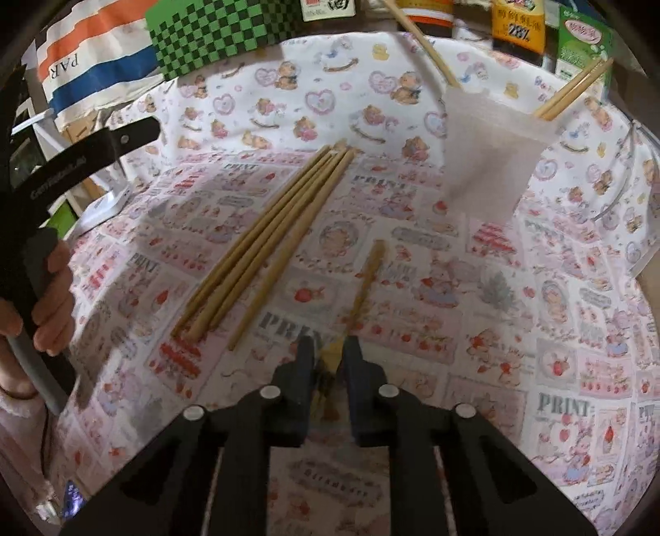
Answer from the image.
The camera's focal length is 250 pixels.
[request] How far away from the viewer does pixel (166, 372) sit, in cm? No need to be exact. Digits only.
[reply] 13
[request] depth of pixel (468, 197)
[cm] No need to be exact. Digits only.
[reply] 18
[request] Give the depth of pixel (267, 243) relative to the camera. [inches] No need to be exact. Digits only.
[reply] 7
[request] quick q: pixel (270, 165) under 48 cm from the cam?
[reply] yes
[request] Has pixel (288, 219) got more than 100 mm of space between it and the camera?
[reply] yes
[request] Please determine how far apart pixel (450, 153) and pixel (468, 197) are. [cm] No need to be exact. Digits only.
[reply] 4
